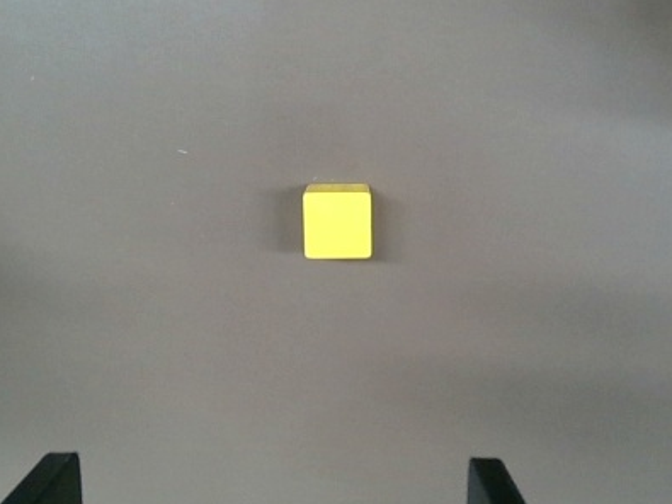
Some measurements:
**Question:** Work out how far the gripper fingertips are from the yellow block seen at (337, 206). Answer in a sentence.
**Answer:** Distance from the claw tips to the yellow block seen at (337, 206) is estimated at 33.1 cm.

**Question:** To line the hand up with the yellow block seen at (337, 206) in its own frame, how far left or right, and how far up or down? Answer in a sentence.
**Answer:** The in-plane displacement from the gripper axis to the yellow block seen at (337, 206) amounts to 2.4 cm to the right and 4.2 cm up.

